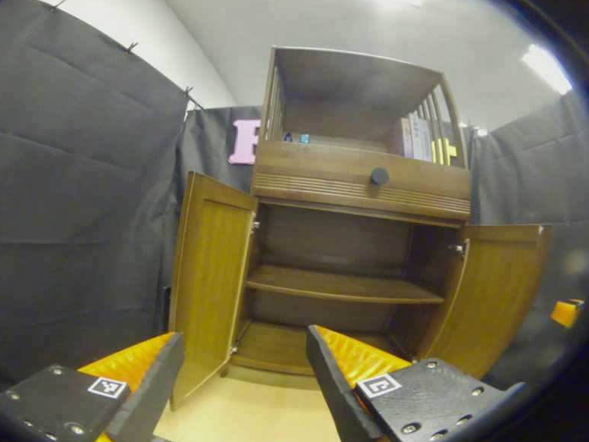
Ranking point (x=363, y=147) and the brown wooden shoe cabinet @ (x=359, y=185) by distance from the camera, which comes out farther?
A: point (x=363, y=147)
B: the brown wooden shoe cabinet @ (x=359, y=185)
A
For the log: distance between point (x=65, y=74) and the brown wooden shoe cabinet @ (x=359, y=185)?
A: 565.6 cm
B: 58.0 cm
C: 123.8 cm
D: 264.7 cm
C
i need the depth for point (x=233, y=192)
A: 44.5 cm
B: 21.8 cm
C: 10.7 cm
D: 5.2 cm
A
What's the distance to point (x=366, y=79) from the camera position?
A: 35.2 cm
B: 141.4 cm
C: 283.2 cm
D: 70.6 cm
D
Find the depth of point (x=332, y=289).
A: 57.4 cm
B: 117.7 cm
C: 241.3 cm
A
